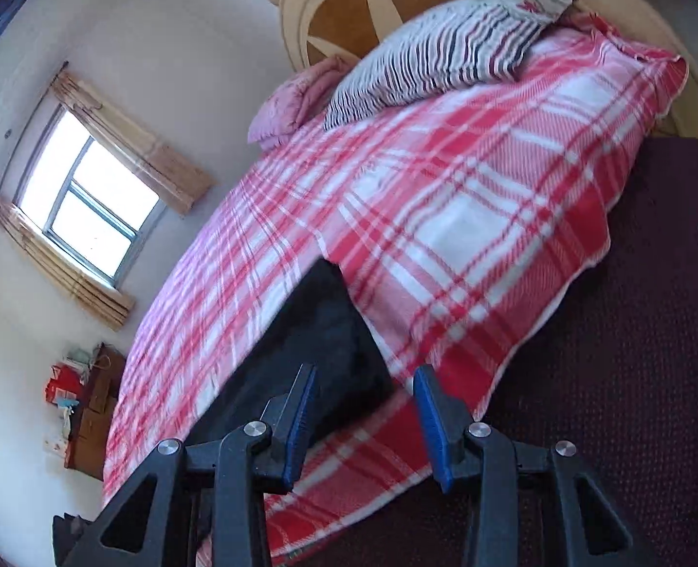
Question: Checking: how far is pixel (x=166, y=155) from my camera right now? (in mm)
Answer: 1745 millimeters

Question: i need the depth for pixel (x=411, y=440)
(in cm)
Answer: 13.4 centimeters

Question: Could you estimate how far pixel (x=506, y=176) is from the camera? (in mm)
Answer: 153 millimeters

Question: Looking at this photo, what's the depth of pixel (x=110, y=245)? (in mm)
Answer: 1977 millimeters

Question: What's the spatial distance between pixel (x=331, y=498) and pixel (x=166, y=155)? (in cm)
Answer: 233.0 centimeters

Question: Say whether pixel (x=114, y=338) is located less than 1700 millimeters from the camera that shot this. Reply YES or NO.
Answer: NO

